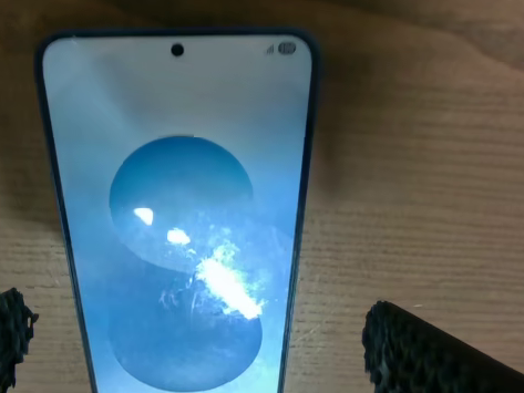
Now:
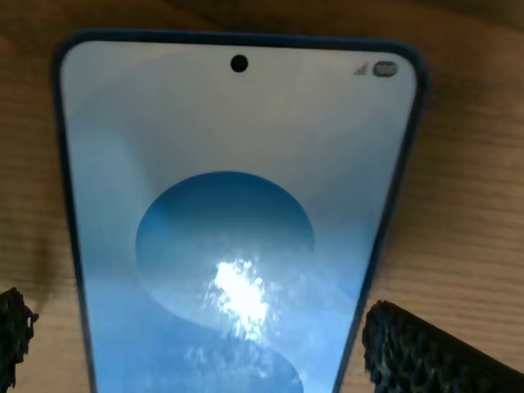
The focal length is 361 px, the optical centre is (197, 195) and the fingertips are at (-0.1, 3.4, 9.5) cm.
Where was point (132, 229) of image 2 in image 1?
[106, 189]
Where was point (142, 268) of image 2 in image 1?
[117, 223]
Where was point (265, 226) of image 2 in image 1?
[212, 181]
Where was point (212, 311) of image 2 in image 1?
[177, 258]
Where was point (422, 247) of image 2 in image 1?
[347, 194]
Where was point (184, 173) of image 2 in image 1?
[143, 138]
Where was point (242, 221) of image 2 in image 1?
[193, 179]
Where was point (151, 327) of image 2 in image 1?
[128, 275]
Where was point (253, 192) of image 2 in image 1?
[200, 152]
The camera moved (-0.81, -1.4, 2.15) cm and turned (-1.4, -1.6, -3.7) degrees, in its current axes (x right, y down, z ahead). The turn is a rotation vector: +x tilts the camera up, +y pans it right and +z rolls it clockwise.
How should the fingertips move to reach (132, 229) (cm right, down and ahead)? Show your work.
Match in image 1: (106, 189)
Lens distortion: small
Without the rotation = (106, 189) rotated by (1.4, 1.6, 3.7) degrees = (117, 175)
Parallax in y = 175 - 229 = -54 px
Pixels from centre = 175 - 195 = -20 px
Depth = (focal length · move down - pixels from centre · move ahead) / parallax = (361 · (-1.4) - (-20) · 2.15) / (-54) = (-505.4 - (-43)) / (-54) = -462.4 / (-54) = 8.6 cm
Right of the camera = (x - centre x) · depth / focal length = (132 - 197) · 8.6 / 361 = -1.5 cm
Down from the camera = (y - centre y) · depth / focal length = (229 - 195) · 8.6 / 361 = 0.8 cm
From the fingertips = (right, down, depth) - fingertips = (-1.5, 0.8, 8.6) - (-0.1, 3.4, 9.5) = (-1.4, -2.6, -0.9) cm
Between the fingers? no
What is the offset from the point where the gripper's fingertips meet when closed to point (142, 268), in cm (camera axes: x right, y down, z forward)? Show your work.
Match in image 1: (117, 223)
Lens distortion: small
Without the rotation = (117, 223) rotated by (1.4, 1.6, 3.7) degrees = (126, 209)
Parallax in y = 209 - 268 = -59 px
Pixels from centre = 209 - 195 = 14 px
Depth = (focal length · move down - pixels from centre · move ahead) / parallax = (361 · (-1.4) - 14 · 2.15) / (-59) = (-505.4 - 30.1) / (-59) = -535.5 / (-59) = 9.1 cm
Right of the camera = (x - centre x) · depth / focal length = (142 - 197) · 9.1 / 361 = -1.4 cm
Down from the camera = (y - centre y) · depth / focal length = (268 - 195) · 9.1 / 361 = 1.8 cm
From the fingertips = (right, down, depth) - fingertips = (-1.4, 1.8, 9.1) - (-0.1, 3.4, 9.5) = (-1.3, -1.6, -0.4) cm
Between the fingers? maybe
